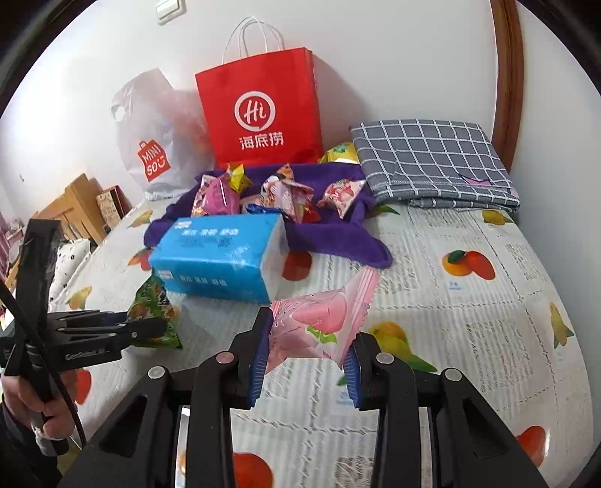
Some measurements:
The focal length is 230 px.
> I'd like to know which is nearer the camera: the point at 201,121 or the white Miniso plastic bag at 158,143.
The white Miniso plastic bag at 158,143.
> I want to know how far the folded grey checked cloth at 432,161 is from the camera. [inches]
About 14.8 in.
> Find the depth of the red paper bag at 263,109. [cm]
About 37.1 cm.
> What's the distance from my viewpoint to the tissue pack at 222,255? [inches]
About 8.5 in.
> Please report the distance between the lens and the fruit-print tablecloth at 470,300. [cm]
About 20.5 cm.
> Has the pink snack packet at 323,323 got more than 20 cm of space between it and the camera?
No.
